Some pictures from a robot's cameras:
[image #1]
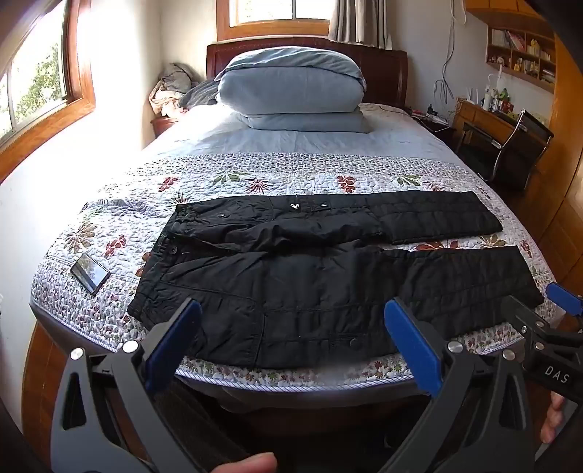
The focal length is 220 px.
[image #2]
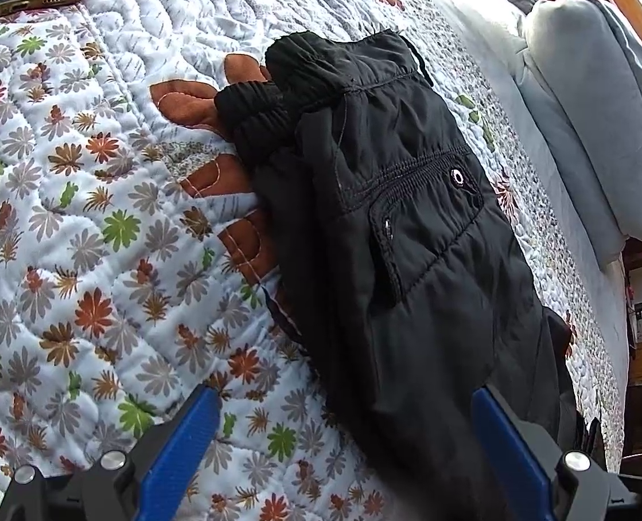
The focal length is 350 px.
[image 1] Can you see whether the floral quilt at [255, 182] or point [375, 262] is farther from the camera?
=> floral quilt at [255, 182]
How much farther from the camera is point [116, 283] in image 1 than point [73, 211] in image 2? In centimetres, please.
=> 26.6
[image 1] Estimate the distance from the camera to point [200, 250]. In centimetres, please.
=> 41.2
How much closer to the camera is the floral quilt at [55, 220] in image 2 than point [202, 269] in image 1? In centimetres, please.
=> 28.1
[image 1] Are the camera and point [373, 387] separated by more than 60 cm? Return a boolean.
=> False
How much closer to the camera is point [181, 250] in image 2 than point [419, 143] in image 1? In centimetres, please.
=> 83.9
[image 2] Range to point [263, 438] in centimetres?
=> 12.7
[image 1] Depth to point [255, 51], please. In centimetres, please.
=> 81.5
